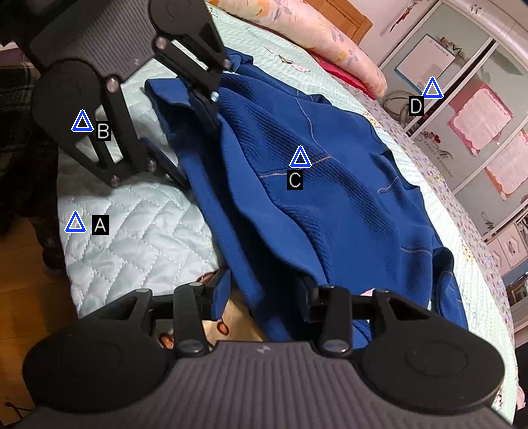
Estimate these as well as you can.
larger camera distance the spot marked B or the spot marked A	The spot marked A
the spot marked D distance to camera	1.77 m
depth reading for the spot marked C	0.23 m
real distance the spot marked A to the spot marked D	2.75 m
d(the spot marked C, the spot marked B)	0.19 m
